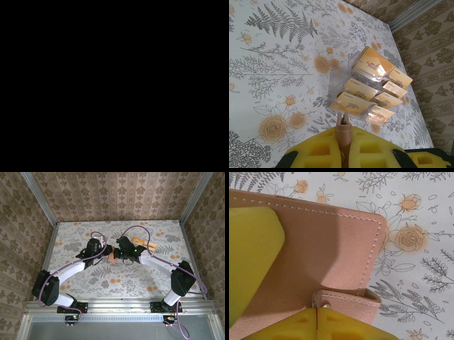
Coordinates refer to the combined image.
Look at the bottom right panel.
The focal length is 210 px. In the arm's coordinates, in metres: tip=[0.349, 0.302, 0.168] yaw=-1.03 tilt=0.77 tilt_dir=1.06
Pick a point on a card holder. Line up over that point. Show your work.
Card holder: at (323, 245)
Spot straight below the gripper: (376, 297)
Gap right in the picture ≈ 0.006 m (measured in the arm's xy plane; from this camera angle, the point appears left of the landing spot)
Gap up in the picture ≈ 0.031 m
Picture right, in the arm's axes = (cos(yaw), sin(yaw)) = (cos(-1.03), sin(-1.03)) = (0.515, -0.857)
Picture up, in the arm's axes = (-sin(yaw), cos(yaw)) = (0.857, 0.515)
Move = gap right × picture right + gap up × picture up = 0.006 × (0.515, -0.857) + 0.031 × (0.857, 0.515) = (0.030, 0.011) m
Target = tip + move = (0.349, 0.302) + (0.030, 0.011) = (0.379, 0.313) m
Distance to move = √(0.030² + 0.011²) = 0.032 m
Lined up before moving (within 0.02 m)? 0.032 ≥ 0.02, so no
